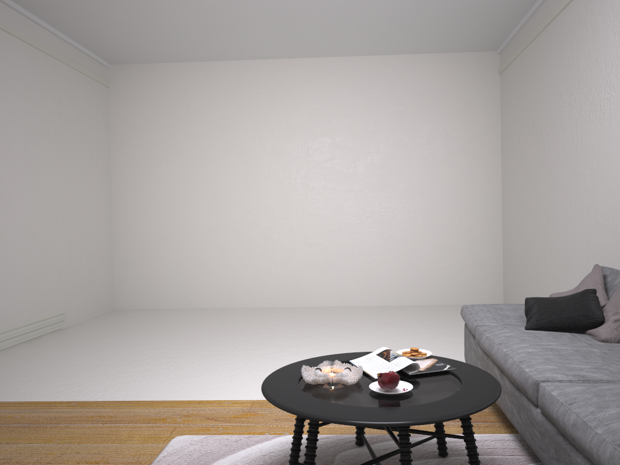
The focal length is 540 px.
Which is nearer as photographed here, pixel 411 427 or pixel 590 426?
pixel 590 426

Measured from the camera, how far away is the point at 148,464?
2434 mm

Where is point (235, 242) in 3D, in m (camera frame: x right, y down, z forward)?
(-1.26, 0.12, 7.00)

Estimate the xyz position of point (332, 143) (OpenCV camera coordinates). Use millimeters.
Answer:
(8, -1159, 6916)

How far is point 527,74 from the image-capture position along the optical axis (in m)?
5.73

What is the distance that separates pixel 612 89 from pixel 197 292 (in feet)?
17.3

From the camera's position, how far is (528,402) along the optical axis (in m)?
2.27

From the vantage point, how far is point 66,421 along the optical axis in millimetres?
2999

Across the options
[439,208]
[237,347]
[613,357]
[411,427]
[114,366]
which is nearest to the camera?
[613,357]

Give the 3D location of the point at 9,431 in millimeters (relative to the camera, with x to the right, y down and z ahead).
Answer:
(-1716, 1059, 2864)

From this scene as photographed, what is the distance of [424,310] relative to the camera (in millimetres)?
6508

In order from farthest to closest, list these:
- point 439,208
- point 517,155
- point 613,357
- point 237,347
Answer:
1. point 439,208
2. point 517,155
3. point 237,347
4. point 613,357

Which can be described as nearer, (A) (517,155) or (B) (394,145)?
(A) (517,155)

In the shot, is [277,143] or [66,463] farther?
[277,143]

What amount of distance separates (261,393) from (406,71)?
15.8 feet

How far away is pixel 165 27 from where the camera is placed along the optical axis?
18.8ft

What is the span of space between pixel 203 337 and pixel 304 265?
2.06m

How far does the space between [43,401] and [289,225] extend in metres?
3.97

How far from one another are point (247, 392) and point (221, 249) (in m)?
3.74

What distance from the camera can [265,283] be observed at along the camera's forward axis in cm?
699

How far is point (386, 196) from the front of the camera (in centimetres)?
690

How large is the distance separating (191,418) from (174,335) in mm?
2446

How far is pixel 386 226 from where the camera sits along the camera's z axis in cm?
690
